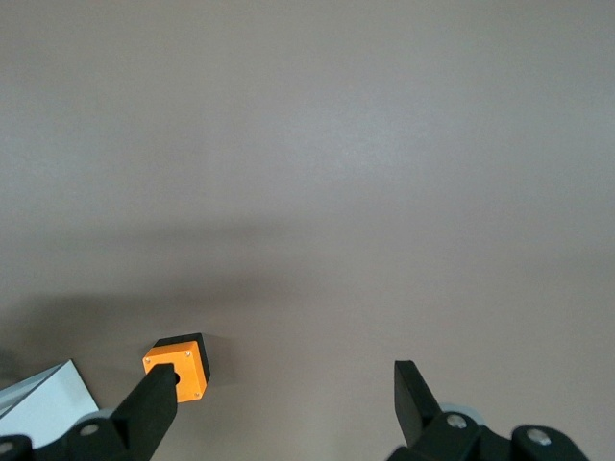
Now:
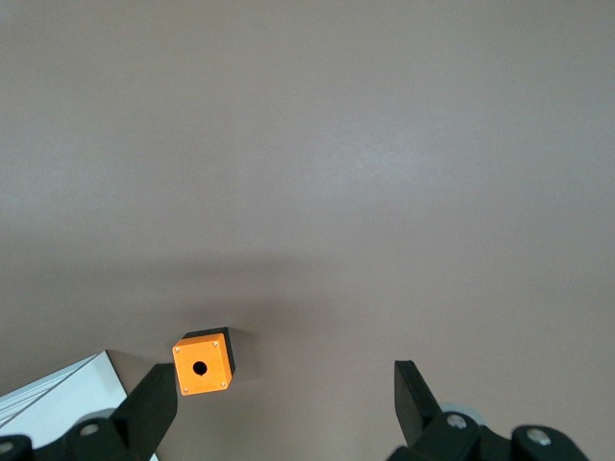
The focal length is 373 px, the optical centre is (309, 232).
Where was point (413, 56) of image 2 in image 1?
[396, 47]
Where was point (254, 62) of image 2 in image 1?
[224, 51]
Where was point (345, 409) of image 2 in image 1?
[324, 411]
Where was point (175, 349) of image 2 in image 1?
[145, 359]
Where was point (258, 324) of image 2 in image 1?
[234, 329]
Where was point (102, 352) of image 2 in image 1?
[68, 362]
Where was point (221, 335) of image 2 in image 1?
[194, 343]
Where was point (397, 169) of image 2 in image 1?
[378, 168]
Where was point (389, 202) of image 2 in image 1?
[369, 202]
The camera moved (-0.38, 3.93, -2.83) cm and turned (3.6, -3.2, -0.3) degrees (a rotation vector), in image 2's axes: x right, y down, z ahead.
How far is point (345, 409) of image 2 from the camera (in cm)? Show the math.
In image 1: (324, 411)
Lens distortion: small
With the camera's turn undone = (324, 411) rotated by (-3.6, 3.2, 0.3) degrees = (345, 442)
Disparity in y = 442 − 409 = 33 px
Pixels from centre = 442 − 232 = 210 px
Depth = (focal length × move down − pixels from centre × move ahead) ÷ disparity = (373 × 3.93 − 210 × (-2.83)) ÷ 33 = (1465.89 − (-594.3)) ÷ 33 = 2060.19 ÷ 33 = 62.4 cm
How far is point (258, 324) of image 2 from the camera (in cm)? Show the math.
In image 1: (234, 329)
Lens distortion: small
With the camera's turn undone = (234, 329) rotated by (-3.6, 3.2, 0.3) degrees = (254, 353)
Disparity in y = 353 − 324 = 29 px
Pixels from centre = 353 − 232 = 121 px
Depth = (focal length × move down − pixels from centre × move ahead) ÷ disparity = (373 × 3.93 − 121 × (-2.83)) ÷ 29 = (1465.89 − (-342.43)) ÷ 29 = 1808.32 ÷ 29 = 62.4 cm
